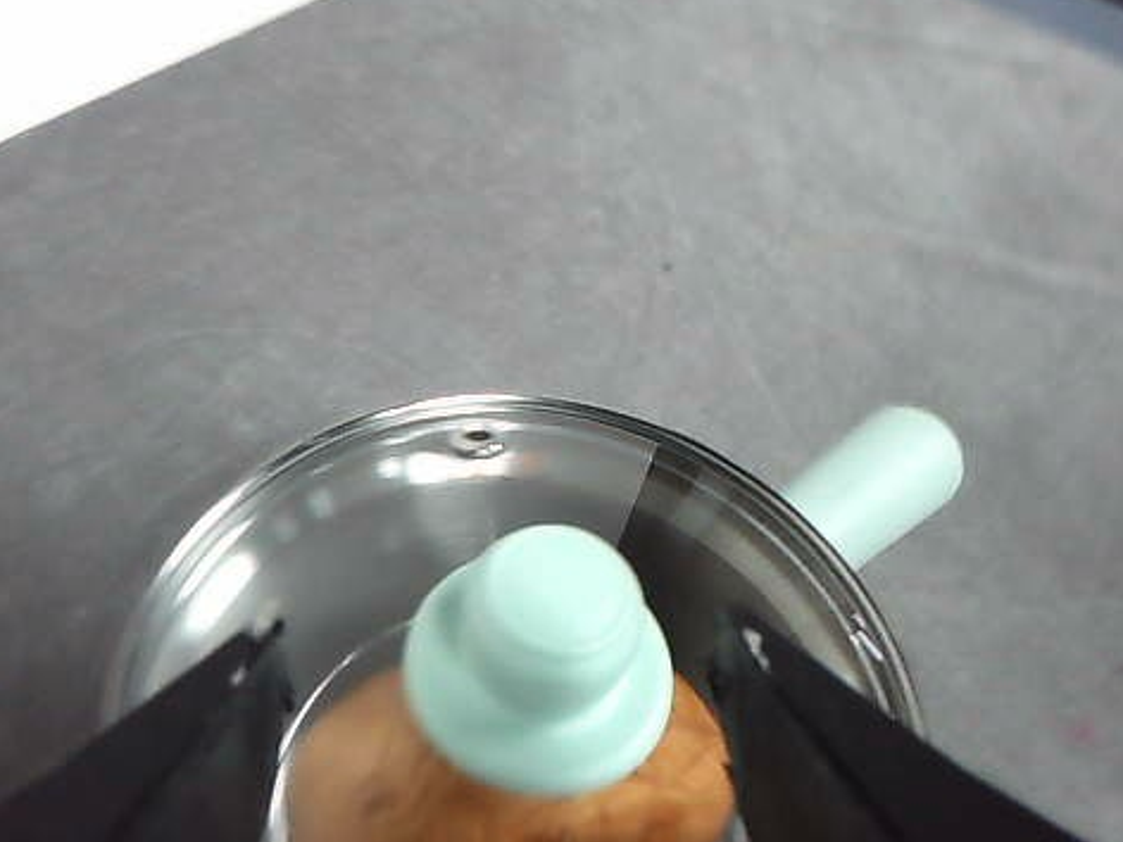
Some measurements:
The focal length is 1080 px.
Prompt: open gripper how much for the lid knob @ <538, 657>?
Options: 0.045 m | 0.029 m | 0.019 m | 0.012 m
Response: 0.045 m

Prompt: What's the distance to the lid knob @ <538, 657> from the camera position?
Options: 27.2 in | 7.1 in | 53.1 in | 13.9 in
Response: 7.1 in

